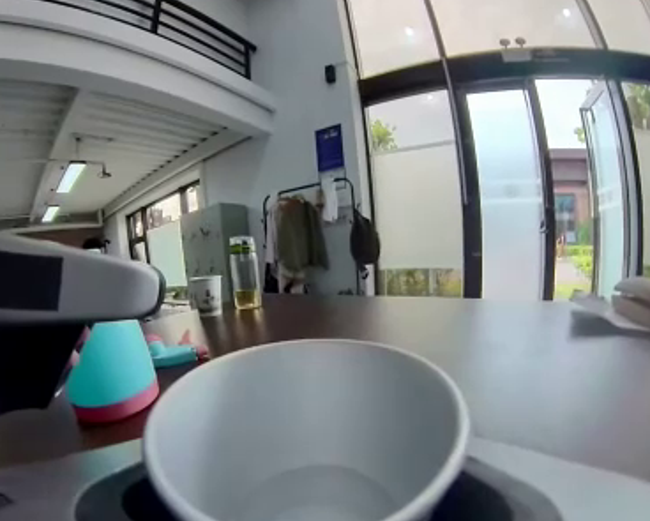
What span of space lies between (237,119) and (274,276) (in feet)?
5.708

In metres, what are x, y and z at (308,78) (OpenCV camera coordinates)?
(-0.161, -2.054, 2.759)

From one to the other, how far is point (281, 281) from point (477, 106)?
2.580 m

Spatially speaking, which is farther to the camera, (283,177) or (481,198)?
(283,177)

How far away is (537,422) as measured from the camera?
0.438 feet

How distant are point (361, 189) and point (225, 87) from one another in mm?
1756

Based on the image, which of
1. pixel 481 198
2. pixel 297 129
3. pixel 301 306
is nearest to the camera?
pixel 301 306

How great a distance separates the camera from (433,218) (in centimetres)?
255.8

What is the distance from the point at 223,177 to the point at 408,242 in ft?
8.496

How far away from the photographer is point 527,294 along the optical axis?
215.3cm

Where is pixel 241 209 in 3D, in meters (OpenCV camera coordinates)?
(-1.038, -0.658, 3.239)

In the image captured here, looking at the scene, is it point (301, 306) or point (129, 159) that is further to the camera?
point (129, 159)

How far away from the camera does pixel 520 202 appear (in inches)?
84.78

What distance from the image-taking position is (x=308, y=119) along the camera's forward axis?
2.799 m

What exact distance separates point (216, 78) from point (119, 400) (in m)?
2.968

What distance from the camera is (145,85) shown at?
5.706 ft

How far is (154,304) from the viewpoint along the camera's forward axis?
0.321ft

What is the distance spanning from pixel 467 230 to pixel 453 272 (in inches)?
16.88

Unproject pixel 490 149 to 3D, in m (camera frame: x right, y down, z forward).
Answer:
(1.530, -1.067, 2.244)

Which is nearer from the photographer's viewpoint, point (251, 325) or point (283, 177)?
point (251, 325)

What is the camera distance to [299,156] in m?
2.884

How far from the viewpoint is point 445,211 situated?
2.492 metres

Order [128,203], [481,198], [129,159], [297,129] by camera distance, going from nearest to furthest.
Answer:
[481,198]
[297,129]
[129,159]
[128,203]
